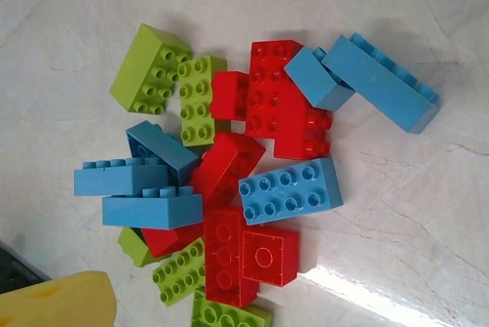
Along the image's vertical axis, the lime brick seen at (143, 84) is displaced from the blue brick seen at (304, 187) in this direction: up.
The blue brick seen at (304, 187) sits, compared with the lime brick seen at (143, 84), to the right in the photo.
